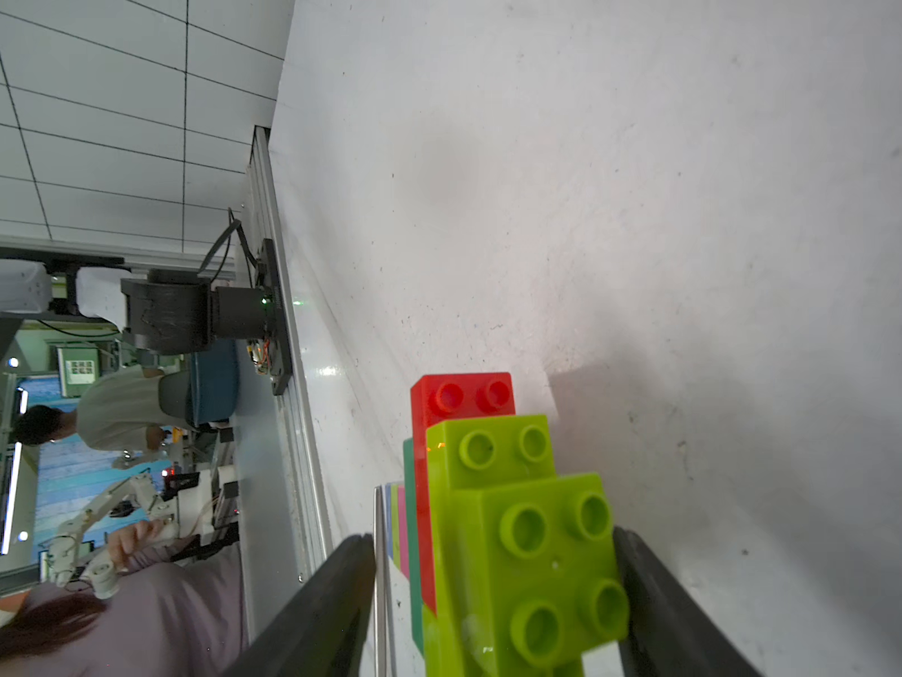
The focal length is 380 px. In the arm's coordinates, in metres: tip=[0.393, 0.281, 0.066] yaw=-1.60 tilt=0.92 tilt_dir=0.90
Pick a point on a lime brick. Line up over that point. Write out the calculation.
Lime brick: pixel (547, 557)
Spot straight below the gripper: (490, 554)
Offset right in the image ≈ 0.023 m
Offset up in the image ≈ 0.010 m
Image right, in the arm's axes = (cos(yaw), sin(yaw)) = (cos(-1.60), sin(-1.60)) = (-0.029, -1.000)
Image up, in the arm's axes = (-sin(yaw), cos(yaw)) = (1.000, -0.029)
Move = offset right × image right + offset up × image up = 0.023 × (-0.029, -1.000) + 0.010 × (1.000, -0.029) = (0.009, -0.023) m
New position = tip + move = (0.393, 0.281) + (0.009, -0.023) = (0.402, 0.258) m
Distance to move = √(0.009² + (-0.023)²) = 0.025 m
Lined up before the move (within 0.02 m)? 0.025 ≥ 0.02, so no
